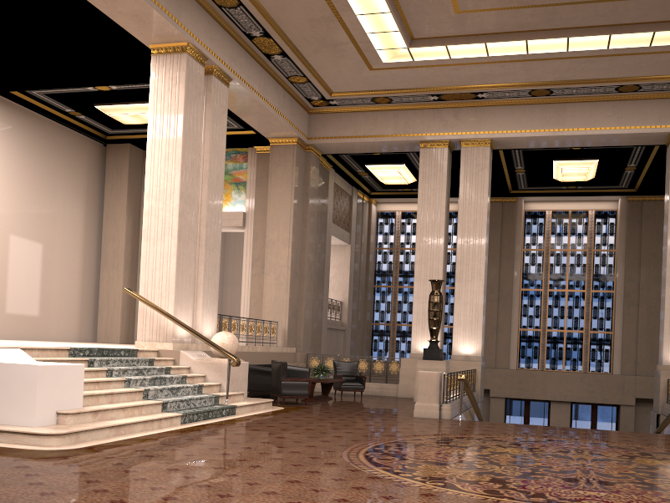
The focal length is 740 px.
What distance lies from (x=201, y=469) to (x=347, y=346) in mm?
17207

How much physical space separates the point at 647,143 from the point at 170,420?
534 inches

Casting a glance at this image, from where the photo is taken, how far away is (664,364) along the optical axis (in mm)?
16343

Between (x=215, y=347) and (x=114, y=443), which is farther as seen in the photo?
(x=215, y=347)

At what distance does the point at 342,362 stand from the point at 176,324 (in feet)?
18.1

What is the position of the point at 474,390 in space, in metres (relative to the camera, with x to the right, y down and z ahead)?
(3.29, 3.28, 17.11)

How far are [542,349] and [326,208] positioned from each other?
29.2ft

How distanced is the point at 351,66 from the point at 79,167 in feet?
25.6

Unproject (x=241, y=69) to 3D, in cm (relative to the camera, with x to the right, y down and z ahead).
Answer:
(-188, -364, 1543)

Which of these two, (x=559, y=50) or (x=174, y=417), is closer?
(x=174, y=417)

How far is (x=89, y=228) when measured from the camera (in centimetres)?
1998

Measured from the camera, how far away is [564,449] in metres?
9.06

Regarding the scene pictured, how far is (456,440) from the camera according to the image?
944 centimetres

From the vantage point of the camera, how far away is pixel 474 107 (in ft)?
59.9

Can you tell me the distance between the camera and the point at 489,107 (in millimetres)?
18148

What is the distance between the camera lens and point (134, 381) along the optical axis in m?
10.4

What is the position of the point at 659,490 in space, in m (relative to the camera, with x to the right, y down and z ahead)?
(2.93, 2.14, 6.41)

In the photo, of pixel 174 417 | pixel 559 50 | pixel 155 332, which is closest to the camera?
pixel 174 417

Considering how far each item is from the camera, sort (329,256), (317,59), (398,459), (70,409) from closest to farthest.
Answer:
(398,459) → (70,409) → (317,59) → (329,256)

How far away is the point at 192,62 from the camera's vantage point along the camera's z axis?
1364 cm

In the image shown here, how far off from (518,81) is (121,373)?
11.2 meters

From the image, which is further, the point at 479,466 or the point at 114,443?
the point at 114,443

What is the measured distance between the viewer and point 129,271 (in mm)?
20093
